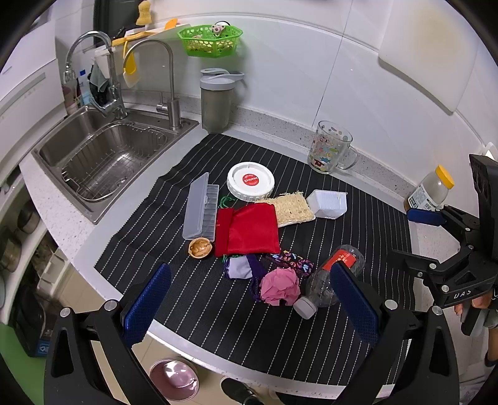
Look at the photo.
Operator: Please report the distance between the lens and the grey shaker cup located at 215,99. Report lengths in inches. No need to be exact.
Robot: It's about 16 in away.
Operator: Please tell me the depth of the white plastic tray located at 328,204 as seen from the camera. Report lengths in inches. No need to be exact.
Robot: The camera is 13 in from the white plastic tray located at 328,204.
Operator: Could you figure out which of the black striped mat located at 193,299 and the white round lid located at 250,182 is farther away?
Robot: The white round lid, I'd say.
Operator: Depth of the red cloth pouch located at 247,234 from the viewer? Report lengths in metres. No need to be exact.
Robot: Close to 0.29 m.
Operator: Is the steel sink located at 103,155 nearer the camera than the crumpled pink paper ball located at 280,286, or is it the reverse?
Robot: The crumpled pink paper ball is nearer the lens.
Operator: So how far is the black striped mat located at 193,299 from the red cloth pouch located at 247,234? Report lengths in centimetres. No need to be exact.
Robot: Around 13 cm.
